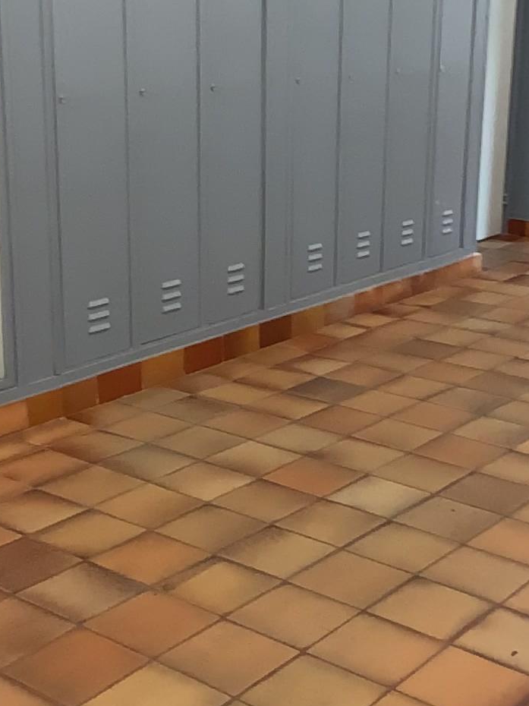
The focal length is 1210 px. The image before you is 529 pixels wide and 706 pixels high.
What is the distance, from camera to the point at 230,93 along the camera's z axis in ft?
16.3

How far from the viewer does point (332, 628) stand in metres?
3.00

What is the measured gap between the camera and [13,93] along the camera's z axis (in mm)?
4053

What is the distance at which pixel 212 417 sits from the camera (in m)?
4.42

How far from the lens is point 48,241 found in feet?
14.0

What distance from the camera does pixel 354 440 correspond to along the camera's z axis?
4.24m

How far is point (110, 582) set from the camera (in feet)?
10.5

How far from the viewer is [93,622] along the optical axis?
301 centimetres

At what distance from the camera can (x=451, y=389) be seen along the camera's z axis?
477cm
